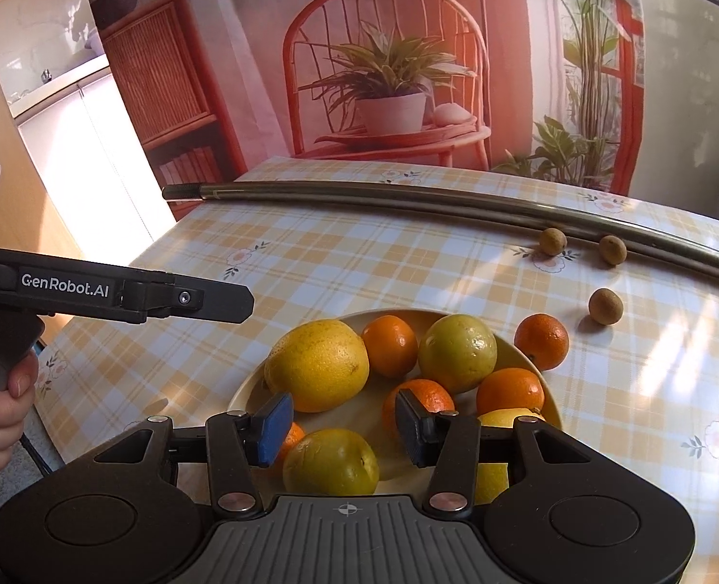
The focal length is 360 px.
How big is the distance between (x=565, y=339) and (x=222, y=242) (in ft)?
1.25

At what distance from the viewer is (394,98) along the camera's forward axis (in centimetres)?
62.9

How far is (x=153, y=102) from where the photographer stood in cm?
55.1

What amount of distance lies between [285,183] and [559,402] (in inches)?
15.92

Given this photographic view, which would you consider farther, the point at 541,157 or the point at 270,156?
the point at 541,157

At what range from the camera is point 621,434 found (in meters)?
0.17

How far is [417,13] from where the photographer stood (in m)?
0.52

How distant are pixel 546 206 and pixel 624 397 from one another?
199mm

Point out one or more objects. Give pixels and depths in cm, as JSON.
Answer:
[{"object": "loose orange mandarin", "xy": [542, 340], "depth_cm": 20.2}]

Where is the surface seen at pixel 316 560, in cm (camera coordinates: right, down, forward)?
(-0.6, 4.0, 4.2)

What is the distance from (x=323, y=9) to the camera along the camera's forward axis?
1.633ft

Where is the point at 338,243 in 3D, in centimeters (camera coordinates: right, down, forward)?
(-2.1, -5.0, 36.8)

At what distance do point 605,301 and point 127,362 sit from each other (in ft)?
1.36

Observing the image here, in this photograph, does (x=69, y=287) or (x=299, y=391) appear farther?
(x=299, y=391)

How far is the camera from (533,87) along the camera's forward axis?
0.63m

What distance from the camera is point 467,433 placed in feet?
0.27

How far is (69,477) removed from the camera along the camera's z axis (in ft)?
0.15

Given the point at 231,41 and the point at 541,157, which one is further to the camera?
the point at 541,157
